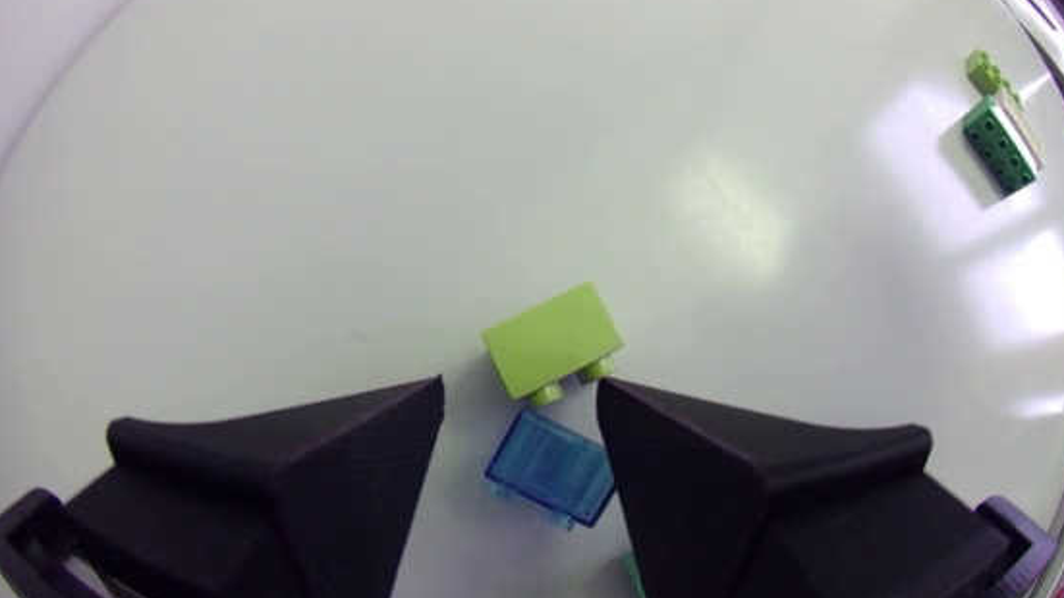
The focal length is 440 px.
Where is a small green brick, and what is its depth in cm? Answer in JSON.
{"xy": [557, 342], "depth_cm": 10.8}
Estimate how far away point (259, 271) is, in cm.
14.8
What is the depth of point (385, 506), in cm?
7.5
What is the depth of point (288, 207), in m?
0.15
